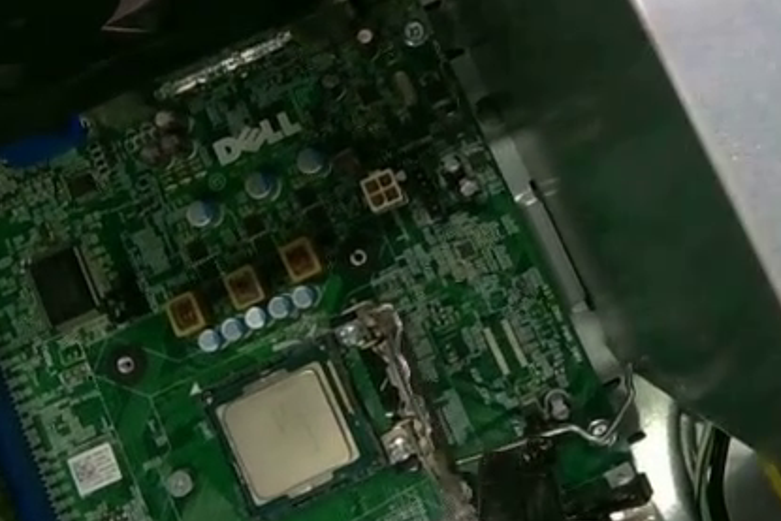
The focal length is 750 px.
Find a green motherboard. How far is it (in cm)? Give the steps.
Position in the image: (268, 307)
Endpoints: (25, 431), (515, 204)
Apparent size = sqrt((515 - 25)^2 + (431 - 204)^2) = 540 px
Physical size ≈ 15.9 cm
Distance = focal length * physical size / apparent size = 750 * 15.9 / 540 = 22.1 cm
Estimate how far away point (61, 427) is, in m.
0.217
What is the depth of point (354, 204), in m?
0.226
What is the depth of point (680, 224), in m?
0.108
